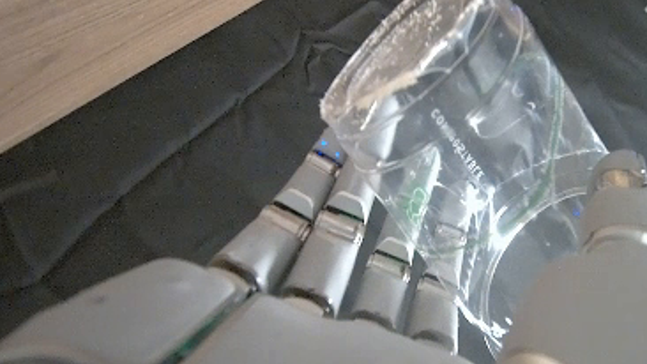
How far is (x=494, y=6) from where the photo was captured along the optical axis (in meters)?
0.091

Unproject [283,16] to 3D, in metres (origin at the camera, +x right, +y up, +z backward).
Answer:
(-0.043, 0.197, -0.568)

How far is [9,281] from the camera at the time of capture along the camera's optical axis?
47.1 centimetres

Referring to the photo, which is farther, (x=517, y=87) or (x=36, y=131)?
(x=36, y=131)

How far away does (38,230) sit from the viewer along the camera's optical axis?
485 mm

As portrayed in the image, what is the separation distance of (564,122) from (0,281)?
21.25 inches

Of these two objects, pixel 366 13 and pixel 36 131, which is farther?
pixel 366 13

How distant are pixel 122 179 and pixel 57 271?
0.350ft

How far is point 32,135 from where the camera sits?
50.3 centimetres

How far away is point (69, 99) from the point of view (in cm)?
49.4

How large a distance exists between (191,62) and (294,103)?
0.409ft

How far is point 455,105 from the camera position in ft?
0.324

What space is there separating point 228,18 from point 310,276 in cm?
51.6

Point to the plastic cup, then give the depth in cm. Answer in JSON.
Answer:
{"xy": [464, 110], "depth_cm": 9.7}

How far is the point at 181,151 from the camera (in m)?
0.522

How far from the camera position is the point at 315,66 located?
1.835ft

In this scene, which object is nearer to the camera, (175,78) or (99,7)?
(99,7)

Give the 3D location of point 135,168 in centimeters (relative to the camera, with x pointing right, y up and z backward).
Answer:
(-20.2, 0.9, -51.2)
